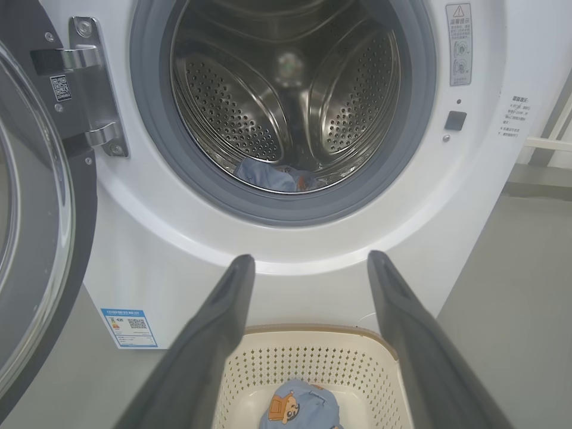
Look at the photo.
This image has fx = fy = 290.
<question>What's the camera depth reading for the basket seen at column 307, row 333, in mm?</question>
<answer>462</answer>
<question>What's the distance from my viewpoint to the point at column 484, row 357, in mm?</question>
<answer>548</answer>
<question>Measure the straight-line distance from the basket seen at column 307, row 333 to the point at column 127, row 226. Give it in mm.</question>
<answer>302</answer>
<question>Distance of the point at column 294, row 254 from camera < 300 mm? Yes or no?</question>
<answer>no</answer>
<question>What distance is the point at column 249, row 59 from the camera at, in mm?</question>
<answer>621</answer>
